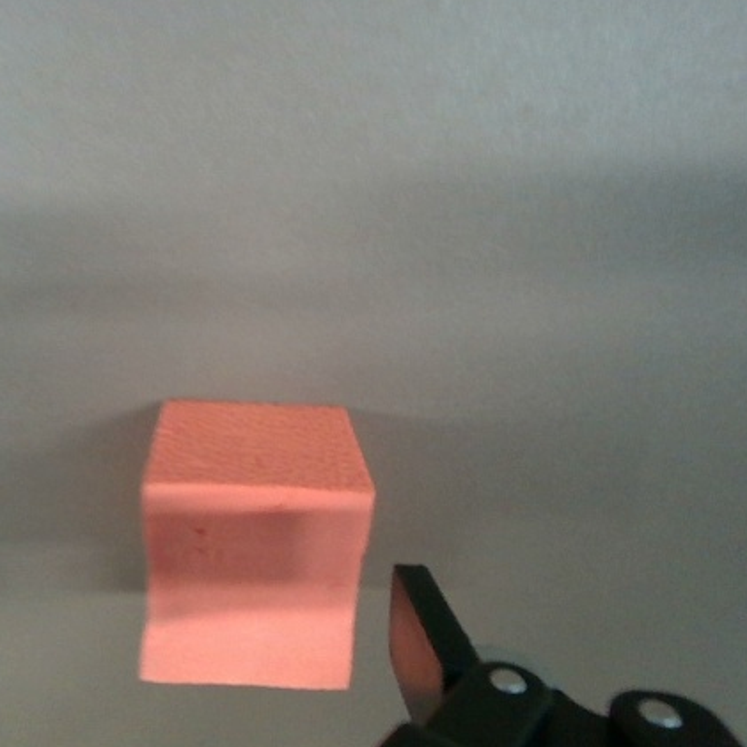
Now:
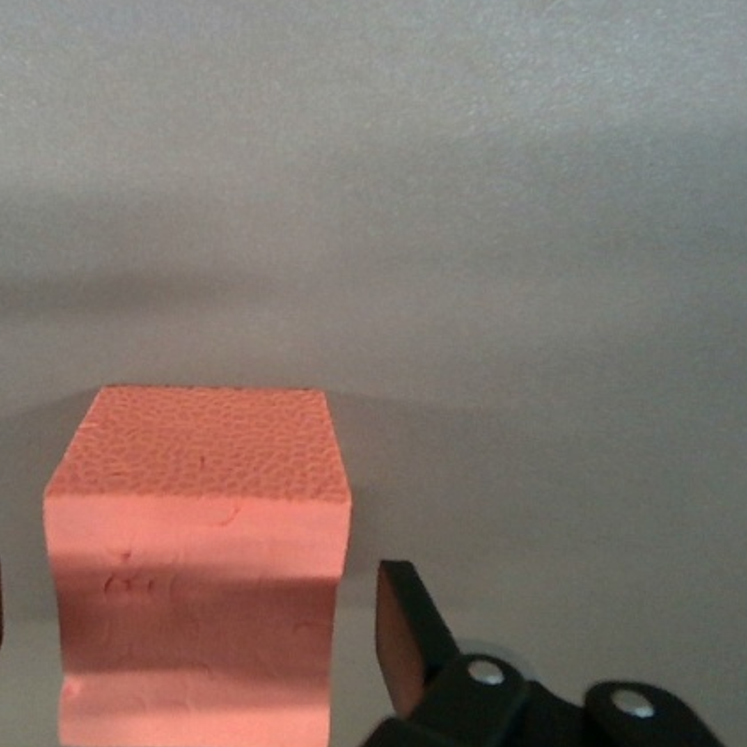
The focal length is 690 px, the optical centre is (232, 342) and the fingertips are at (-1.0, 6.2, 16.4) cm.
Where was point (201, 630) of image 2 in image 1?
[255, 590]
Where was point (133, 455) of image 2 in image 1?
[204, 454]
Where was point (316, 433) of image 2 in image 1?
[343, 441]
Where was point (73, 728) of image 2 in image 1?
[151, 666]
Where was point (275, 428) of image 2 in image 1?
[310, 436]
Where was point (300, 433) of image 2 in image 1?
[330, 441]
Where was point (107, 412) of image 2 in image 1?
[176, 421]
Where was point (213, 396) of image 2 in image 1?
[257, 410]
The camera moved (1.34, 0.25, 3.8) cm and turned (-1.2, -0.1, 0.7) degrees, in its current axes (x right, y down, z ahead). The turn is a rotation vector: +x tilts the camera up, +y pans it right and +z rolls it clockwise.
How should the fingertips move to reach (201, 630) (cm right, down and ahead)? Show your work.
In image 1: (255, 590)
Lens distortion: small
With the camera's turn undone = (255, 590) rotated by (1.2, 0.1, -0.7) degrees = (259, 574)
Parallax in x = 259 - 201 = 58 px
Pixels from centre = 259 - 232 = 27 px
Depth = (focal length · move right - pixels from centre · move ahead) / parallax = (690 · 1.34 - 27 · 3.8) / 58 = (924.6 - 102.6) / 58 = 822 / 58 = 14.2 cm
Right of the camera = (x - centre x) · depth / focal length = (201 - 232) · 14.2 / 690 = -0.6 cm
Down from the camera = (y - centre y) · depth / focal length = (630 - 342) · 14.2 / 690 = 5.9 cm
From the fingertips = (right, down, depth) - fingertips = (-0.6, 5.9, 14.2) - (-1.0, 6.2, 16.4) = (0.4, -0.3, -2.2) cm
Between the fingers? yes
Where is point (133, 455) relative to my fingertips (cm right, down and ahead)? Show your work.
In image 1: (204, 454)
Lens distortion: small
With the camera's turn undone = (204, 454) rotated by (1.2, 0.1, -0.7) degrees = (207, 440)
Parallax in x = 207 - 133 = 74 px
Pixels from centre = 207 - 232 = -25 px
Depth = (focal length · move right - pixels from centre · move ahead) / parallax = (690 · 1.34 - (-25) · 3.8) / 74 = (924.6 - (-95)) / 74 = 1019.6 / 74 = 13.8 cm
Right of the camera = (x - centre x) · depth / focal length = (133 - 232) · 13.8 / 690 = -2.0 cm
Down from the camera = (y - centre y) · depth / focal length = (455 - 342) · 13.8 / 690 = 2.3 cm
From the fingertips = (right, down, depth) - fingertips = (-2.0, 2.3, 13.8) - (-1.0, 6.2, 16.4) = (-1.0, -3.9, -2.6) cm
Between the fingers? no
